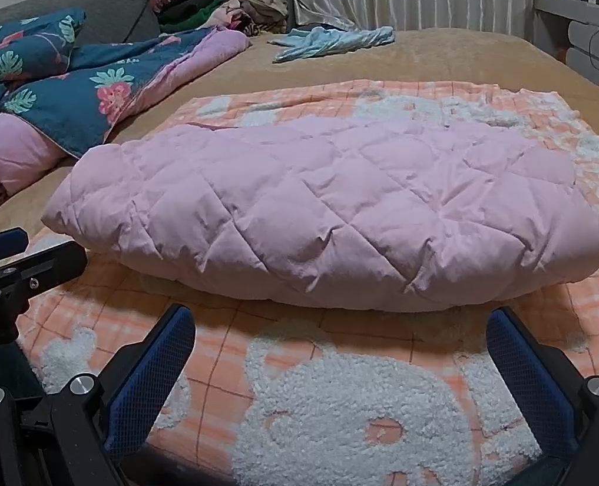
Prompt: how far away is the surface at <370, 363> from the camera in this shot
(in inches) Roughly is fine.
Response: 11

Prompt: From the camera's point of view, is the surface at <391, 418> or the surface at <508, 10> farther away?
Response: surface at <508, 10>

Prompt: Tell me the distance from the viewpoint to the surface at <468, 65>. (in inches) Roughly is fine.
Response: 36

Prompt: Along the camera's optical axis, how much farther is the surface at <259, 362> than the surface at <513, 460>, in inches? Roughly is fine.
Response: 5

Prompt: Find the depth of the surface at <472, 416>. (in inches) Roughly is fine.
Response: 9

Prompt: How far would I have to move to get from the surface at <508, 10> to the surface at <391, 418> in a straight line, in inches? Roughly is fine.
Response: 117

